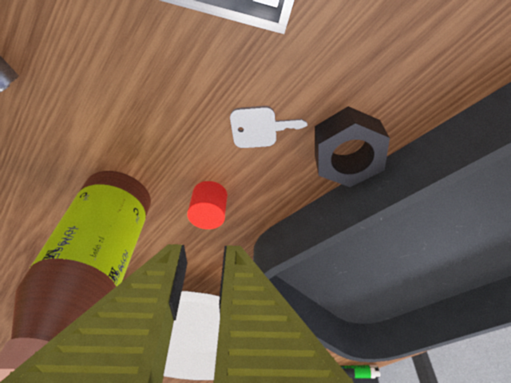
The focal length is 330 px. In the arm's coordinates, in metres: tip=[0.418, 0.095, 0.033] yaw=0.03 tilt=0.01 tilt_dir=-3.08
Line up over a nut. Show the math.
Nut: pixel (357, 160)
Going straight down, the gripper lands at: (228, 120)
Offset right in the picture ~ 0.079 m
Offset up in the picture ~ -0.019 m
Picture right, in the arm's axes = (cos(yaw), sin(yaw)) = (cos(0.03), sin(0.03)) = (1.000, 0.030)
Picture up, in the arm's axes = (-sin(yaw), cos(yaw)) = (-0.030, 1.000)
Move = offset right * picture right + offset up * picture up = 0.079 * (1.000, 0.030) + (-0.019) * (-0.030, 1.000) = (0.080, -0.017) m
Goal = tip + move = (0.418, 0.095) + (0.080, -0.017) = (0.498, 0.078) m
Length of the move = sqrt(0.080**2 + (-0.017)**2) = 0.082 m
Already lined up (within 0.02 m)? 0.082 >= 0.02, so no
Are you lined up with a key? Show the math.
Key: pixel (259, 126)
Going straight down, the gripper lands at: (228, 120)
Offset right in the picture ~ 0.018 m
Offset up in the picture ~ -0.002 m
Picture right, in the arm's axes = (cos(yaw), sin(yaw)) = (cos(0.03), sin(0.03)) = (1.000, 0.030)
Picture up, in the arm's axes = (-sin(yaw), cos(yaw)) = (-0.030, 1.000)
Move = offset right * picture right + offset up * picture up = 0.018 * (1.000, 0.030) + (-0.002) * (-0.030, 1.000) = (0.018, -0.001) m
Goal = tip + move = (0.418, 0.095) + (0.018, -0.001) = (0.436, 0.094) m
Length of the move = sqrt(0.018**2 + (-0.001)**2) = 0.018 m
Lined up (within 0.02 m)? 0.018 < 0.02, so yes
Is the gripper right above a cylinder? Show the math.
Cylinder: pixel (207, 205)
Going straight down, the gripper lands at: (228, 120)
Offset right in the picture ~ -0.013 m
Offset up in the picture ~ -0.050 m
Picture right, in the arm's axes = (cos(yaw), sin(yaw)) = (cos(0.03), sin(0.03)) = (1.000, 0.030)
Picture up, in the arm's axes = (-sin(yaw), cos(yaw)) = (-0.030, 1.000)
Move = offset right * picture right + offset up * picture up = -0.013 * (1.000, 0.030) + (-0.050) * (-0.030, 1.000) = (-0.011, -0.050) m
Goal = tip + move = (0.418, 0.095) + (-0.011, -0.050) = (0.407, 0.045) m
Length of the move = sqrt((-0.011)**2 + (-0.050)**2) = 0.051 m
Lined up (within 0.02 m)? 0.051 >= 0.02, so no
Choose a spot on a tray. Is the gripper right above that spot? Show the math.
Tray: pixel (411, 253)
Going straight down, the gripper lands at: (228, 120)
Offset right in the picture ~ 0.147 m
Offset up in the picture ~ -0.115 m
Picture right, in the arm's axes = (cos(yaw), sin(yaw)) = (cos(0.03), sin(0.03)) = (1.000, 0.030)
Picture up, in the arm's axes = (-sin(yaw), cos(yaw)) = (-0.030, 1.000)
Move = offset right * picture right + offset up * picture up = 0.147 * (1.000, 0.030) + (-0.115) * (-0.030, 1.000) = (0.150, -0.111) m
Goal = tip + move = (0.418, 0.095) + (0.150, -0.111) = (0.568, -0.016) m
Length of the move = sqrt(0.150**2 + (-0.111)**2) = 0.187 m
Lined up (within 0.02 m)? 0.187 >= 0.02, so no
